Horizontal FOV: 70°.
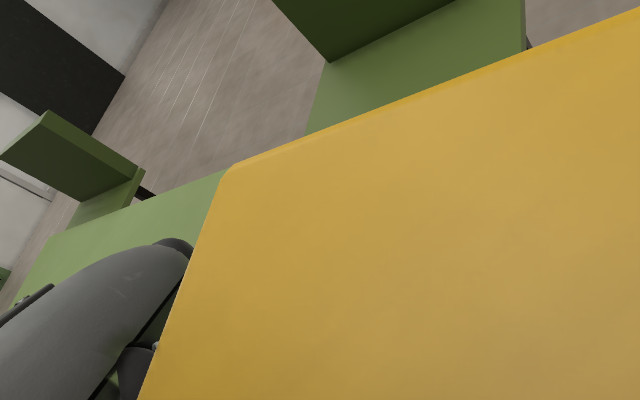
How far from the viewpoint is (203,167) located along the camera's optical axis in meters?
2.448

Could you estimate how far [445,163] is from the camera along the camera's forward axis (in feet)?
0.092

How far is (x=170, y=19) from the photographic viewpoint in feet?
16.867

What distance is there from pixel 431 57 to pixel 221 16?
10.927 feet

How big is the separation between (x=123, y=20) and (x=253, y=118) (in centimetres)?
390.7

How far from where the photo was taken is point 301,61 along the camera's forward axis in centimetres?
233.8

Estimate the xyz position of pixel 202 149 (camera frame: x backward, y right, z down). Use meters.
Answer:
(-2.586, -0.660, -0.284)

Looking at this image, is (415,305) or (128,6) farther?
(128,6)

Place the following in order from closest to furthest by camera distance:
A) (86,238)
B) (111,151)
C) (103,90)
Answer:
(86,238) → (111,151) → (103,90)

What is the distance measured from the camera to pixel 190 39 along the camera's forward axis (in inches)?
160.39

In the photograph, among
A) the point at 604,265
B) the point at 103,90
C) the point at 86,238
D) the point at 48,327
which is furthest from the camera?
the point at 103,90

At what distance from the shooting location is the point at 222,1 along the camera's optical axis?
4.034 meters

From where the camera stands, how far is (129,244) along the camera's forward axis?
1.975 feet

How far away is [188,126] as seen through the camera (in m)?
2.933

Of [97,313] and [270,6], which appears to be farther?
[270,6]

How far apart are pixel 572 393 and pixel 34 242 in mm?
4645

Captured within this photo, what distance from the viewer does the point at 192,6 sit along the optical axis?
473.9 centimetres

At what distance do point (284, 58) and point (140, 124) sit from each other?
1737mm

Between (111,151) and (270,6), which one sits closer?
(111,151)

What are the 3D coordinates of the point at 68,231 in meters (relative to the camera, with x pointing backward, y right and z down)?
(-0.812, -0.444, 0.056)

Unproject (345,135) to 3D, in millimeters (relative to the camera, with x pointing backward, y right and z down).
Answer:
(-36, 2, -5)

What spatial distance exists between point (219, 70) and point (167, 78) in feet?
3.297

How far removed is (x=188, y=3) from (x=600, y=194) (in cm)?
555.1
